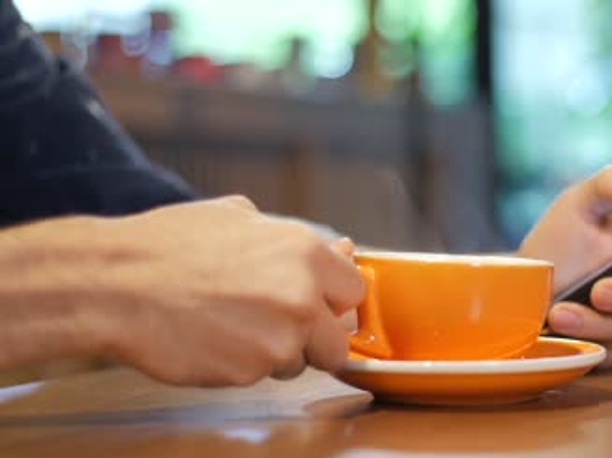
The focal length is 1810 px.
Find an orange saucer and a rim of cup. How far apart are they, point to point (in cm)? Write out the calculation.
Orange saucer: pixel (474, 374), depth ≈ 89.8 cm
Rim of cup: pixel (455, 258), depth ≈ 96.3 cm
Difference in the image plane ≈ 5.8 cm
Depth difference = 96.3 - 89.8 = 6.5 cm
Distance = sqrt(difference in the image plane^2 + depth difference^2) = sqrt(5.8^2 + 6.5^2) = 8.7 cm
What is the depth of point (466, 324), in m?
0.960
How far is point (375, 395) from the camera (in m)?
0.948
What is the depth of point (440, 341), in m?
0.967
